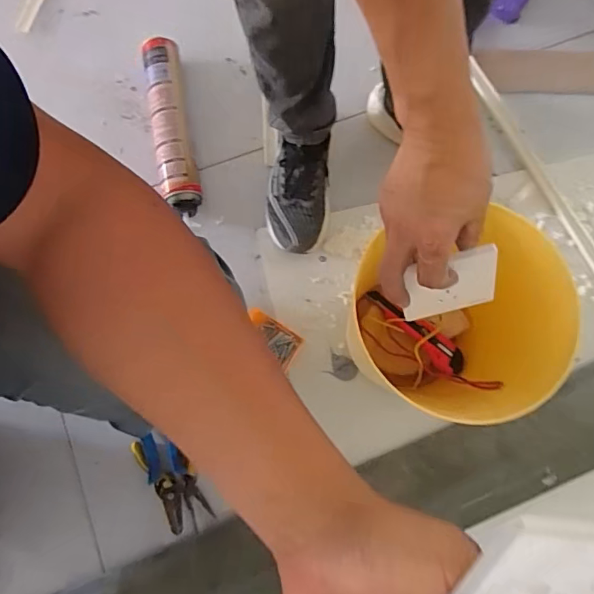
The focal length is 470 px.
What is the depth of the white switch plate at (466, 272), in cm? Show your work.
Endpoints: (405, 289), (497, 265)
Physical span ~ 8.7 cm
Span in pixels = sqrt((497 - 405)**2 + (289 - 265)**2) = 95 px
Depth = focal length * physical span / span in pixels = 470 * 8.7 / 95 = 43.0 cm
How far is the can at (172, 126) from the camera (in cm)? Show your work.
Endpoints: (155, 36), (185, 216)
Physical span ~ 30.8 cm
Span in pixels = sqrt((185 - 155)**2 + (216 - 36)**2) = 182 px
Depth = focal length * physical span / span in pixels = 470 * 30.8 / 182 = 79.5 cm
